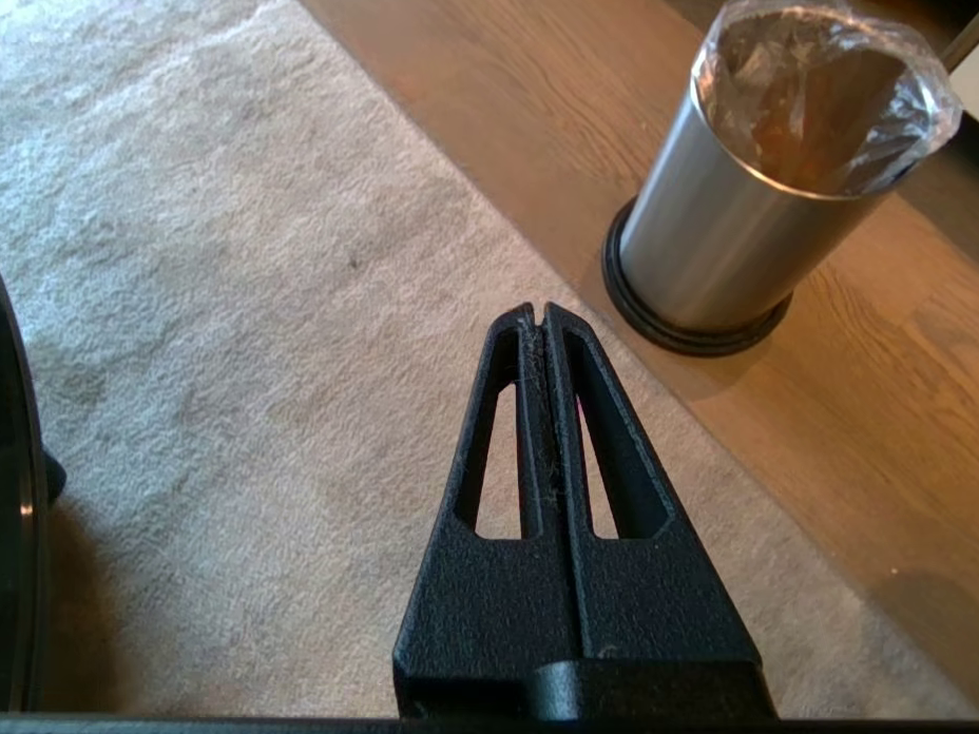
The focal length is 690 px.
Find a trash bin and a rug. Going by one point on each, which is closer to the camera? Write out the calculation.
Trash bin: at (819, 110), depth ~ 62.6 cm
Rug: at (265, 268), depth ~ 82.0 cm
Depths: 62.6 < 82.0
Answer: trash bin
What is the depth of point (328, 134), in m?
0.889
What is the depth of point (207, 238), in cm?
83.2
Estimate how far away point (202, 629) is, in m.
0.683
